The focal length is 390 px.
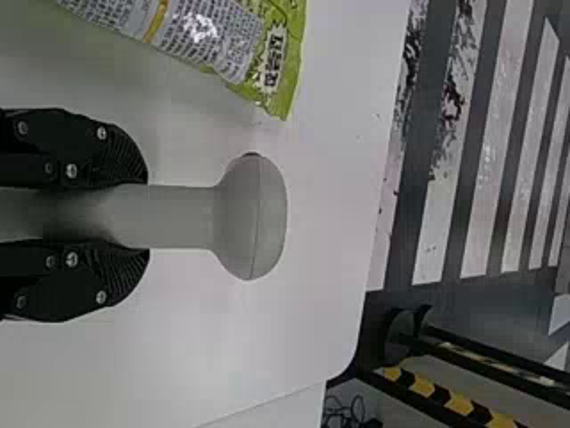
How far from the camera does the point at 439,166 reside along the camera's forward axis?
7.611ft

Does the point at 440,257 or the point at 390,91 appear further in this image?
the point at 440,257

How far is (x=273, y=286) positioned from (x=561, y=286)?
20.278 ft

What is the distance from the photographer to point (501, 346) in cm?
382.6

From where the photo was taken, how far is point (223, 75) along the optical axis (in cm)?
26.3

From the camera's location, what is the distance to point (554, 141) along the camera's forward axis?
4.219m

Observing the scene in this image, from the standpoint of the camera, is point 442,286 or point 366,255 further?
point 442,286

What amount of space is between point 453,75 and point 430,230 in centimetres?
92.0

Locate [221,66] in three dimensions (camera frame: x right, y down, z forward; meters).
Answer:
(-0.042, -0.098, 0.255)

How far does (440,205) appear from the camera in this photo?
2.409 meters

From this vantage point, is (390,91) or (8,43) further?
(390,91)

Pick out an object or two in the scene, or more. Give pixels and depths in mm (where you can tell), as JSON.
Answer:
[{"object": "scanner", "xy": [252, 216]}, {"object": "green bag", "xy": [243, 45], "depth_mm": 255}]

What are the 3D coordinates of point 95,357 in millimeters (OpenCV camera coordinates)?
(-131, 99, 261)

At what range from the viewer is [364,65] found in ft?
1.412

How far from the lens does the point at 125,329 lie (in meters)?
0.274

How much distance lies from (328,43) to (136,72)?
0.679 feet

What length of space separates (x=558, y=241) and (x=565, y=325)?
87.28 inches

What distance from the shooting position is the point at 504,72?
2876mm
